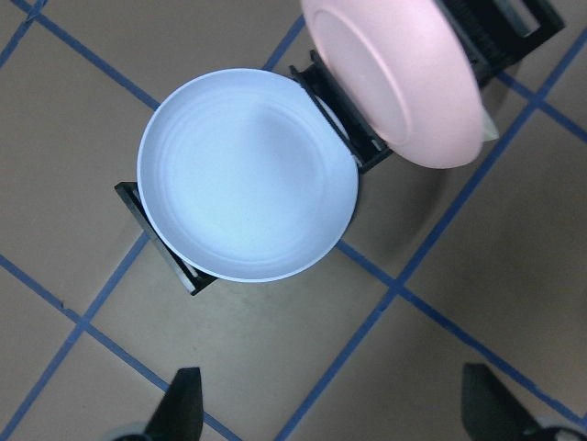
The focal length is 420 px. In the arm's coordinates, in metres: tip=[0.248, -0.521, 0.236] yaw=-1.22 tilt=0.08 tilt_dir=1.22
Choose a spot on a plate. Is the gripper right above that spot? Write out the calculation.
Plate: pixel (248, 178)
Spot straight below the gripper: (325, 269)
Gap right in the image ≈ -0.071 m
Gap up in the image ≈ 0.086 m
Image right, in the arm's axes = (cos(yaw), sin(yaw)) = (cos(-1.22), sin(-1.22)) = (0.344, -0.939)
Image up, in the arm's axes = (-sin(yaw), cos(yaw)) = (0.939, 0.344)
Move = gap right × image right + gap up × image up = -0.071 × (0.344, -0.939) + 0.086 × (0.939, 0.344) = (0.056, 0.096) m
New position = tip + move = (0.248, -0.521) + (0.056, 0.096) = (0.304, -0.425) m
Length of the move = √(0.056² + 0.096²) = 0.111 m
Lined up (within 0.02 m)? 0.111 ≥ 0.02, so no
